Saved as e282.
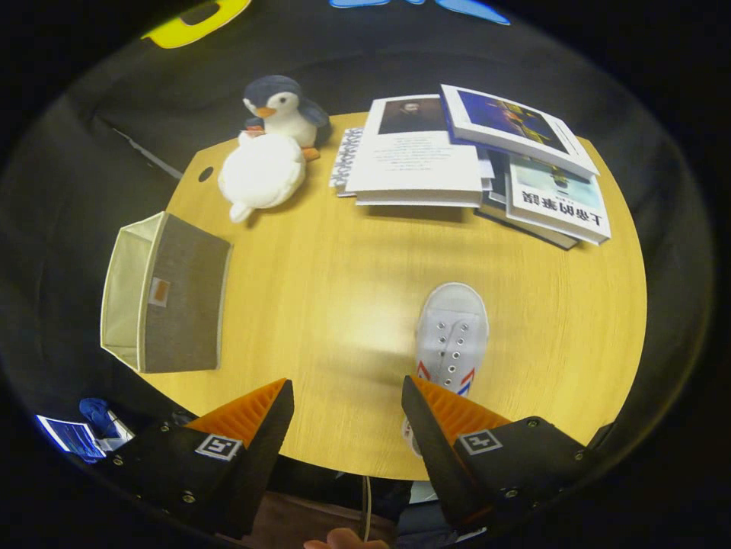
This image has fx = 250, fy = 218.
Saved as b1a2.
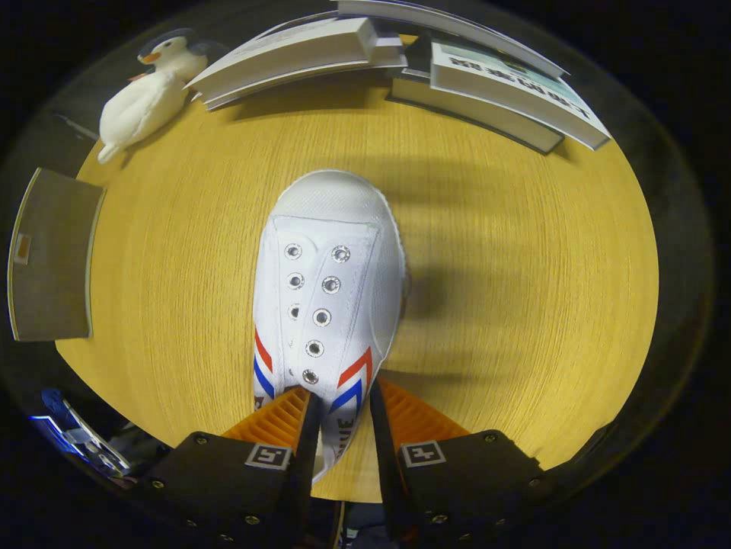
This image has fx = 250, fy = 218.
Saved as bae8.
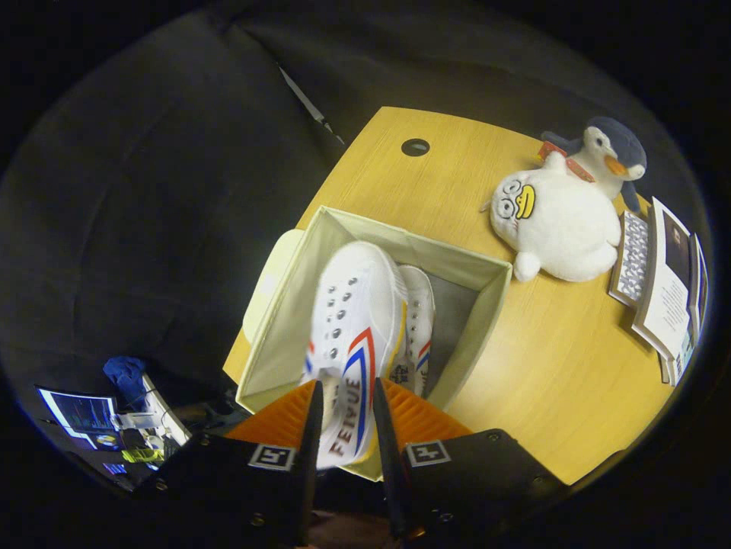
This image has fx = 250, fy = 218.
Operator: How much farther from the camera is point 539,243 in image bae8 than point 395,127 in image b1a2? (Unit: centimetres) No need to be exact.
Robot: 7 centimetres
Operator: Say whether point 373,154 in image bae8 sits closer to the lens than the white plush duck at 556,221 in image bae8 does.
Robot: No
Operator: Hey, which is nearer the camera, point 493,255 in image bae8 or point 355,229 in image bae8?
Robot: Point 355,229 in image bae8
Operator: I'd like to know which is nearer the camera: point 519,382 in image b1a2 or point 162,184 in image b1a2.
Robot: Point 519,382 in image b1a2
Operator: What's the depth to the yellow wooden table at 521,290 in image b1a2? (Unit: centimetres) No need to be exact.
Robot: 17 centimetres
